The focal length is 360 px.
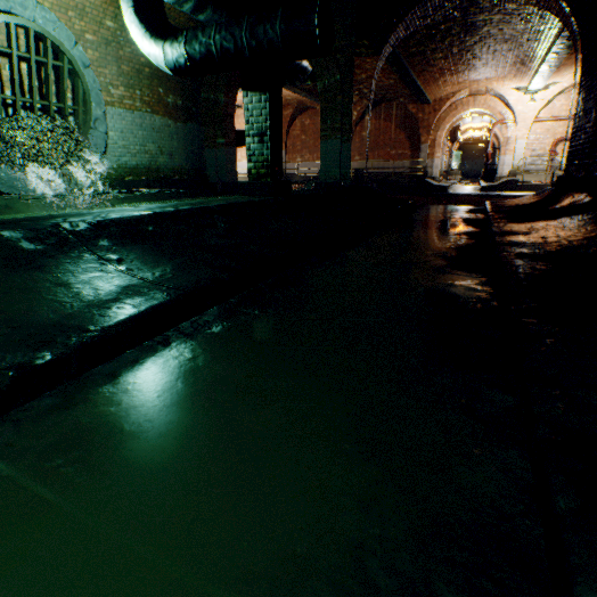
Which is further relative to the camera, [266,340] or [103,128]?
[103,128]

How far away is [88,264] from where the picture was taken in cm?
238

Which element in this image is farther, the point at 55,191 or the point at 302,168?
the point at 302,168

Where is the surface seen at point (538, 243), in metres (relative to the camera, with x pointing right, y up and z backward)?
(2.31, 0.54, -3.58)

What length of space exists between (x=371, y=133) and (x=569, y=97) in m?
10.2

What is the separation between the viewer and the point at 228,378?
4.98ft

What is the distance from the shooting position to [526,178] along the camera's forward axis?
20.1 meters

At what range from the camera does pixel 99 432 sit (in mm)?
1202

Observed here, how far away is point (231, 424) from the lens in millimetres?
1244

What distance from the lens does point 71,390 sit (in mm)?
1436

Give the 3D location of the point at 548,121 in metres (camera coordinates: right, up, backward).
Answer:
(13.17, 9.38, -19.40)

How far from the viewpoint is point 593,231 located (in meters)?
3.56

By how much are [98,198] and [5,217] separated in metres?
2.18

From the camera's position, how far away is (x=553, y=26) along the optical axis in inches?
404

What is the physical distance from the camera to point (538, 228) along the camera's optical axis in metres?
4.37

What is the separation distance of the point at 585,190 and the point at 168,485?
24.4ft

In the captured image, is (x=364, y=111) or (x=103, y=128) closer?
(x=103, y=128)

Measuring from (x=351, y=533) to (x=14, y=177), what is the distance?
8204 mm

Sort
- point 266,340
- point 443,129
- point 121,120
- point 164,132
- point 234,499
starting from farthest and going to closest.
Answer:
point 443,129
point 164,132
point 121,120
point 266,340
point 234,499

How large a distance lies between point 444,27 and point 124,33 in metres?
9.00

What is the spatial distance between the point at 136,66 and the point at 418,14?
7140 millimetres

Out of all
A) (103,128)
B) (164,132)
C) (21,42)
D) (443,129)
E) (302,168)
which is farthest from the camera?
(302,168)

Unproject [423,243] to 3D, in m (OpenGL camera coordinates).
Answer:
(1.49, 0.67, -4.41)
